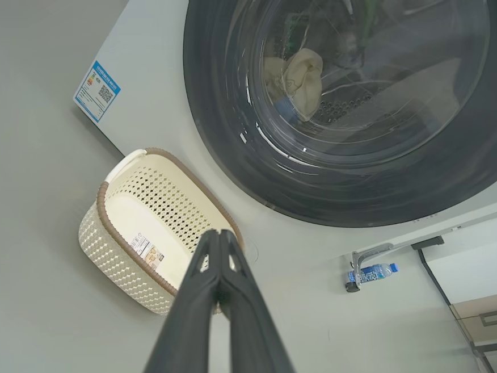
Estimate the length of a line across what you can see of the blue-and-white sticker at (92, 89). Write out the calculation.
Real size ≈ 6.9 cm
Endpoints: (83, 82), (111, 102)
Size in the image = √((111 − 83)² + (102 − 82)²) = 34 px
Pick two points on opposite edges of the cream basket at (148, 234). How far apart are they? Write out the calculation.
Real size ≈ 24.3 cm
Endpoints: (107, 275), (202, 184)
Size in the image = √((202 − 107)² + (275 − 184)²) = 132 px
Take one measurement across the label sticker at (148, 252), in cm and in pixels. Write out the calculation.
Real size ≈ 7.3 cm
Endpoints: (134, 237), (159, 263)
Size in the image = √((159 − 134)² + (263 − 237)²) = 36 px
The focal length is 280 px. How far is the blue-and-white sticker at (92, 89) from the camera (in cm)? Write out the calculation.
Depth = focal length × real size ÷ size in the image = 280 × 6.9 ÷ 34 = 56.8 cm
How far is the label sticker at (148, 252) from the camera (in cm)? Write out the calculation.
Depth = focal length × real size ÷ size in the image = 280 × 7.3 ÷ 36 = 56.8 cm
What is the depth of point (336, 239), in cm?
52.8
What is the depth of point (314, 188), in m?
0.46
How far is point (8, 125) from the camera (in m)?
0.48
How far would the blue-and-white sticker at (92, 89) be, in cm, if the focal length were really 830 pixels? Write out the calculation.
Depth = focal length × real size ÷ size in the image = 830 × 6.9 ÷ 34 = 168.4 cm
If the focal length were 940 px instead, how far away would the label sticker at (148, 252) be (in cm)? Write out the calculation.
Depth = focal length × real size ÷ size in the image = 940 × 7.3 ÷ 36 = 190.6 cm
